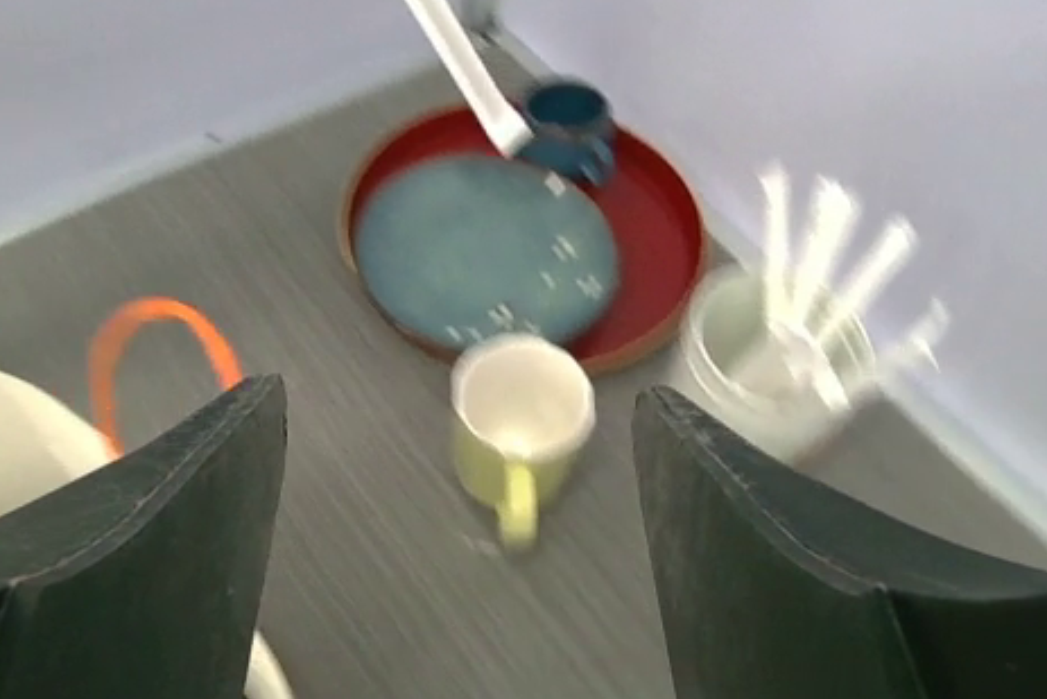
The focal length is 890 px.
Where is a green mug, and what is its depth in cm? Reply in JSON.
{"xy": [521, 390], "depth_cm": 55.3}
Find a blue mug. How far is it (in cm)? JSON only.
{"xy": [570, 118], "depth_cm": 79.2}
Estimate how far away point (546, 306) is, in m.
0.691
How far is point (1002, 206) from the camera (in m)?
0.581
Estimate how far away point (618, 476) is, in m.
0.627
